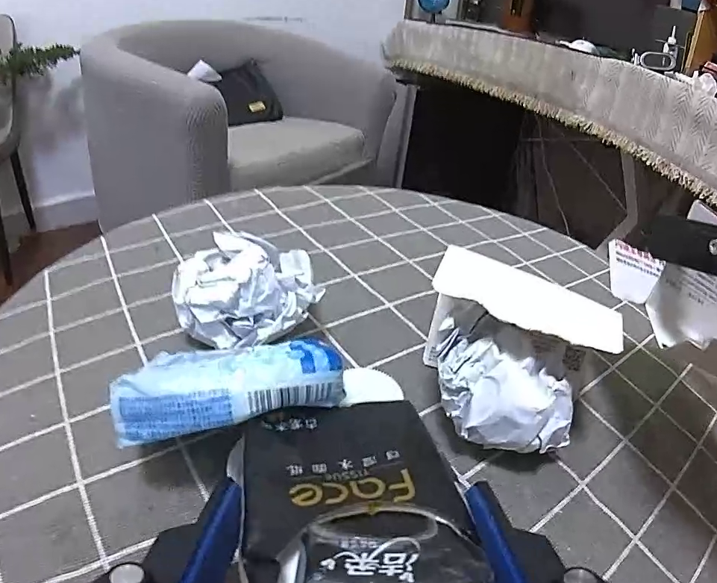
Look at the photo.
So which is further, point [443, 510] or point [550, 203]? Answer: Point [550, 203].
What distance separates point [251, 474] from the camera (millimetres)? Answer: Roughly 107 mm.
From the camera's viewpoint, is point [515, 178] closer in than point [206, 167]? Return a boolean. Answer: False
How far away does point [236, 545] sit from the point where this was shot (millimetres)? Answer: Roughly 91 mm.
